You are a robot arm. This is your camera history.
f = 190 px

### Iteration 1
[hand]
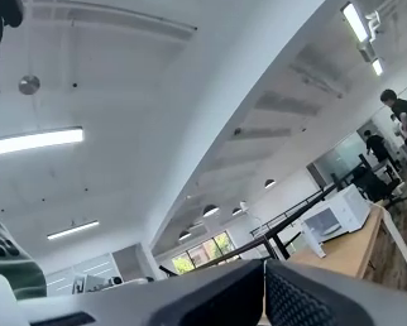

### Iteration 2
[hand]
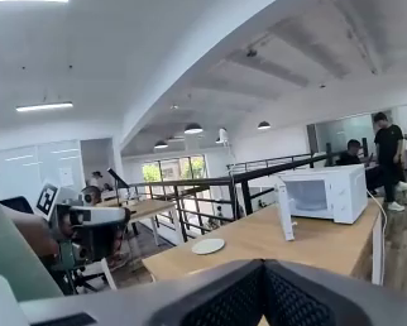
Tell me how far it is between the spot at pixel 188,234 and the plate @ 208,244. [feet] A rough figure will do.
7
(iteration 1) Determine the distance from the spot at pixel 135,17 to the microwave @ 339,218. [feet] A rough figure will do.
9
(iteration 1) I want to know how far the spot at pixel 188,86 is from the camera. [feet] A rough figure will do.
8
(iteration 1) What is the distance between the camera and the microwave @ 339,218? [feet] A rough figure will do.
3
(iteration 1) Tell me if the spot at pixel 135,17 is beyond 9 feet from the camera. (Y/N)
N
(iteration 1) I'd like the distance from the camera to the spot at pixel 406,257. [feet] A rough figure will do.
3
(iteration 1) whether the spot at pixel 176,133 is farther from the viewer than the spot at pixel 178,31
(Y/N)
Y
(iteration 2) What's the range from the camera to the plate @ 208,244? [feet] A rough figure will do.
3
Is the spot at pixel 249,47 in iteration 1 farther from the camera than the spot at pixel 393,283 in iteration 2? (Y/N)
Y
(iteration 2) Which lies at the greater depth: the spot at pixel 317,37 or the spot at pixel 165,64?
spot at pixel 317,37
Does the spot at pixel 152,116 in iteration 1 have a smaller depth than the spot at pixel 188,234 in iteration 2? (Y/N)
N
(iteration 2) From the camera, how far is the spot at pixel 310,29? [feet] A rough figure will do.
10
